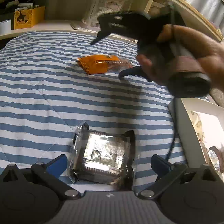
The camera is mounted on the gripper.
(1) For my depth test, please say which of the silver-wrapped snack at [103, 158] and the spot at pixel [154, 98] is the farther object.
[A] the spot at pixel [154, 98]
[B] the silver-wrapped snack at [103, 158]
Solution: [A]
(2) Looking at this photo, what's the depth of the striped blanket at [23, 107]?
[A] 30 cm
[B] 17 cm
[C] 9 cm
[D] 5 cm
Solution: [B]
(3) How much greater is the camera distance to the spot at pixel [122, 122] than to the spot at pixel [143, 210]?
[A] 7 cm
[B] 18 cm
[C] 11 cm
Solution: [B]
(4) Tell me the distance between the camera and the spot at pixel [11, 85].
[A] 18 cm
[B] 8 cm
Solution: [A]
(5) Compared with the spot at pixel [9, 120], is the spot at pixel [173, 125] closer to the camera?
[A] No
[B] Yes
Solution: [A]
